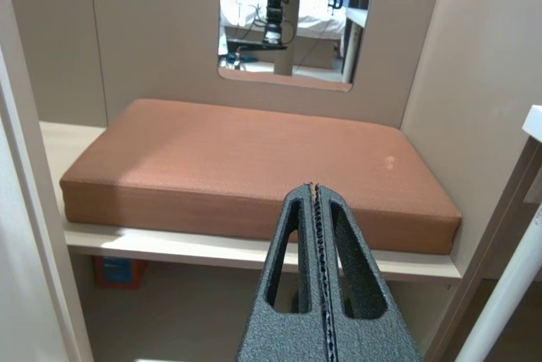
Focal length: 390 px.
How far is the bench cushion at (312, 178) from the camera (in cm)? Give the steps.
True size ≈ 67.6 cm
Endpoints: (78, 157), (443, 190)
Size in pixels = √((443 − 78)² + (190 − 157)²) = 366 px
Distance from the camera = focal length × true size / size in pixels = 390 × 67.6 / 366 = 72.0 cm
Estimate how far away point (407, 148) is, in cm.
89.9
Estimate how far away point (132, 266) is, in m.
1.006
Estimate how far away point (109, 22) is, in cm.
90.3
